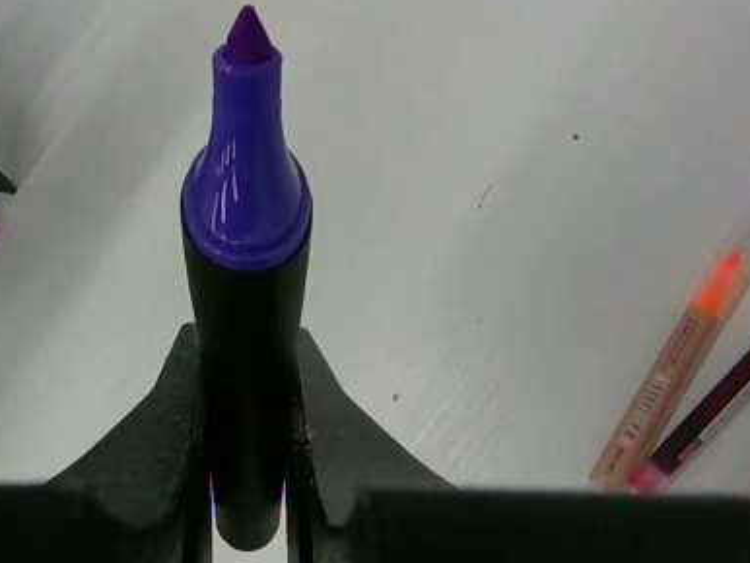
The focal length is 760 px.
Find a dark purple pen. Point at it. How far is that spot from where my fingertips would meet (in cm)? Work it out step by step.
Where the fingertips would meet: at (252, 347), depth: about 14.9 cm
Dark purple pen: at (247, 208), depth: about 8.7 cm
Forward = object depth - fingertip depth = 8.7 - 14.9 = -6.2 cm
Right of the fingertips: about 0.0 cm
Down from the fingertips: about -2.4 cm
Distance = sqrt(forward^2 + right^2 + down^2) = sqrt((-6.2)^2 + 0.0^2 + (-2.4)^2) = 6.6 cm
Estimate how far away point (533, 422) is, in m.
0.301
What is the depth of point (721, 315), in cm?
27.7
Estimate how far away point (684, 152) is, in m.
0.305
